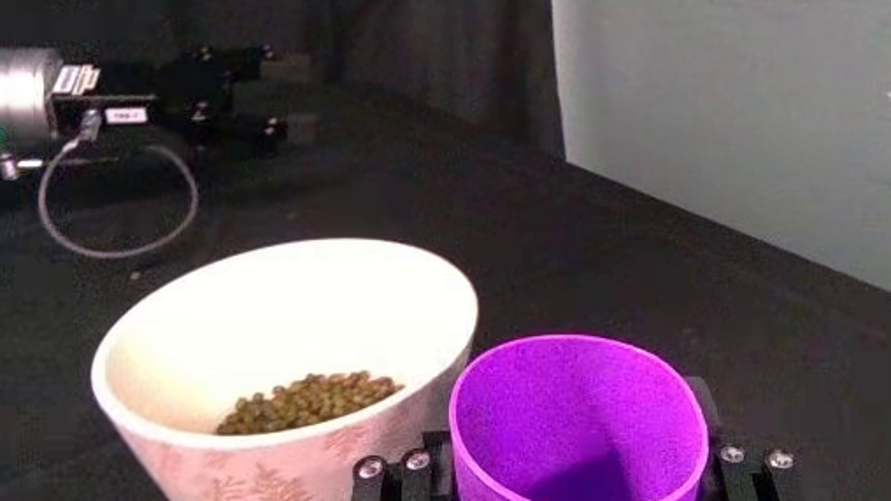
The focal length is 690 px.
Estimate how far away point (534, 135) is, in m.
0.96
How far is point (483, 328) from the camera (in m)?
0.40
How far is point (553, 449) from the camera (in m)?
0.16
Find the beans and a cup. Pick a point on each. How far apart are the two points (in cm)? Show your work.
Beans: pixel (313, 398), depth ≈ 29.8 cm
Cup: pixel (577, 442), depth ≈ 16.2 cm
Difference across the image ≈ 11.0 cm
Depth difference = 29.8 - 16.2 = 13.6 cm
Distance = √(difference across the image² + depth difference²) = √(11.0² + 13.6²) = 17.5 cm
